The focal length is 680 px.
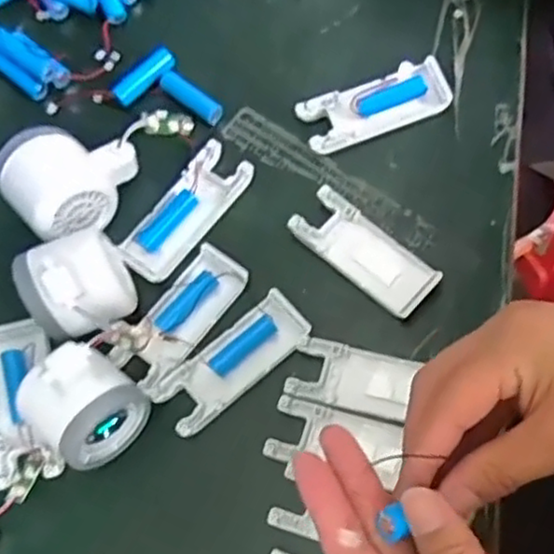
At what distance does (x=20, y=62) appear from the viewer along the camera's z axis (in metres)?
0.553

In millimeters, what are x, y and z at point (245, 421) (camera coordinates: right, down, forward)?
(-19, 91, 424)

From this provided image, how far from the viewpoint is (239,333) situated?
1.461 feet

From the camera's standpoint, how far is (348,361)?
0.428 metres

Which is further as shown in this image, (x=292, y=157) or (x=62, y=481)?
(x=292, y=157)

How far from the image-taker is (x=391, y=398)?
41.4 centimetres

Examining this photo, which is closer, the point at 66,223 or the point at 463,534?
the point at 463,534

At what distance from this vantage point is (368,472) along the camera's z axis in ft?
0.923

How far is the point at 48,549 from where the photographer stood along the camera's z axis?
1.369 ft

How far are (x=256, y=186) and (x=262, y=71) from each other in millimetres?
99

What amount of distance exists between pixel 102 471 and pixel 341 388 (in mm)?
157

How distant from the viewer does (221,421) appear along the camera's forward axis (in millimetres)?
428

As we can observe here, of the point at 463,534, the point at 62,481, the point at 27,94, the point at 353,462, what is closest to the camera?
the point at 463,534

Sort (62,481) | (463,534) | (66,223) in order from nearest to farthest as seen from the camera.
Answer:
(463,534)
(62,481)
(66,223)

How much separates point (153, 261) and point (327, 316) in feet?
0.413

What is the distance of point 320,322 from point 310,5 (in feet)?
0.870

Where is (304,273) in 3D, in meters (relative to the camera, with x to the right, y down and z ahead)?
(0.020, -0.001, 0.461)

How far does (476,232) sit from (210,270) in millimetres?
181

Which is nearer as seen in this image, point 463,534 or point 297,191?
point 463,534

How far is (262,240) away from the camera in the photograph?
1.572ft

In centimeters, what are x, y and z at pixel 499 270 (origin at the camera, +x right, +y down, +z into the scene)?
(14.9, -0.5, 44.4)

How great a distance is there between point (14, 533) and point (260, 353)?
0.185m

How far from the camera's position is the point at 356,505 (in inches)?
10.68
